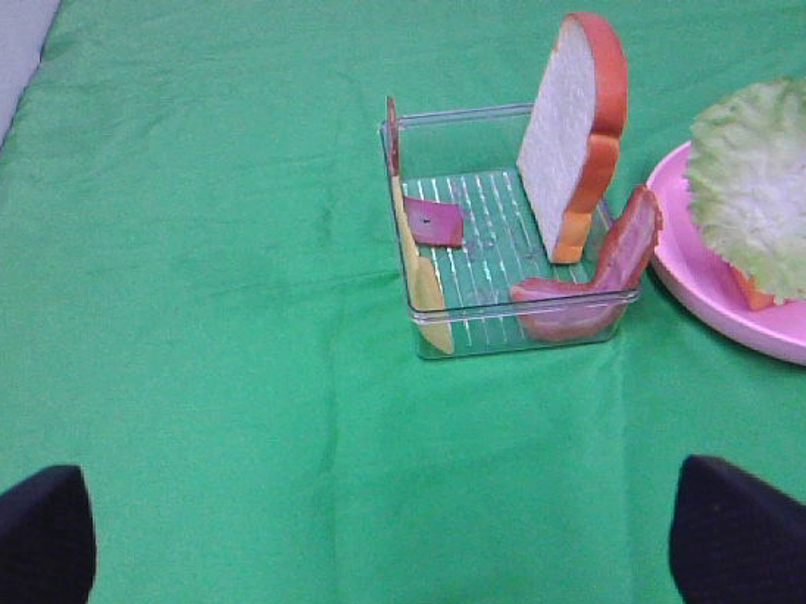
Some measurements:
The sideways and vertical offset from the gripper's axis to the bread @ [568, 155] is 120 mm to the right and 9 mm up.
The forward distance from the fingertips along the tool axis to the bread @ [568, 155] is 351 mm.
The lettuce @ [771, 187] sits 415 mm from the camera.
